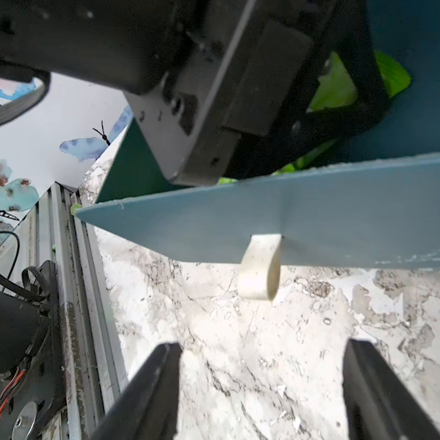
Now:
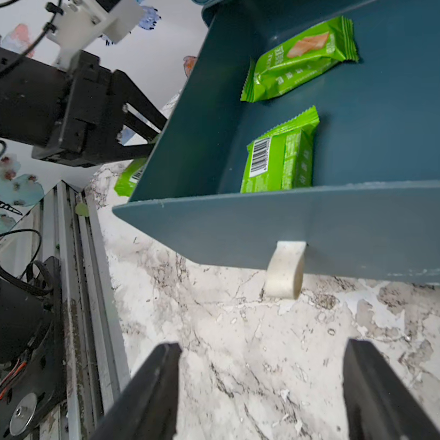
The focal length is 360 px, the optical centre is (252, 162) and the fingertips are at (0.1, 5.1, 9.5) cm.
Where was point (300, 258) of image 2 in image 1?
[275, 253]
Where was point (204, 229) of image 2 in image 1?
[173, 227]
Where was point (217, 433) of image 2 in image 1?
[214, 434]
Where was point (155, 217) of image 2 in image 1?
[118, 218]
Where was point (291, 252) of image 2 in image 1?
[264, 247]
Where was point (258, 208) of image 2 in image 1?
[227, 201]
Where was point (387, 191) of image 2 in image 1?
[359, 173]
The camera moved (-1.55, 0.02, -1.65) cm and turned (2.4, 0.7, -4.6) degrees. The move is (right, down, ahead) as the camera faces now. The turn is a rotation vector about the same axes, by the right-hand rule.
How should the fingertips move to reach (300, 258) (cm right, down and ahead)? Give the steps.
In image 1: (275, 253)
Lens distortion: small
Without the rotation = (275, 253) rotated by (-2.4, -0.7, 4.6) degrees = (263, 271)
Disparity in x = 263 - 300 = -37 px
Pixels from centre = 263 - 252 = 11 px
Depth = (focal length × move right - pixels from centre × move ahead) / disparity = (360 × (-1.55) - 11 × (-1.65)) / (-37) = (-558 - (-18.15)) / (-37) = -539.85 / (-37) = 14.6 cm
Right of the camera ≈ 2.0 cm
Down from the camera ≈ 3.6 cm
Offset = (right, down, depth) - fingertips = (2.0, 3.6, 14.6) - (0.1, 5.1, 9.5) = (1.9, -1.5, 5.1) cm
Between the fingers? no
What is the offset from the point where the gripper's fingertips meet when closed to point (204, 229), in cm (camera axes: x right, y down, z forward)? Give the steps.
In image 1: (173, 227)
Lens distortion: small
Without the rotation = (173, 227) rotated by (-2.4, -0.7, 4.6) degrees = (162, 236)
Disparity in x = 162 - 204 = -42 px
Pixels from centre = 162 - 252 = -90 px
Depth = (focal length × move right - pixels from centre × move ahead) / disparity = (360 × (-1.55) - (-90) × (-1.65)) / (-42) = (-558 - 148.5) / (-42) = -706.5 / (-42) = 16.8 cm
Right of the camera ≈ -2.2 cm
Down from the camera ≈ 2.9 cm
Offset = (right, down, depth) - fingertips = (-2.2, 2.9, 16.8) - (0.1, 5.1, 9.5) = (-2.3, -2.2, 7.3) cm
Between the fingers? no
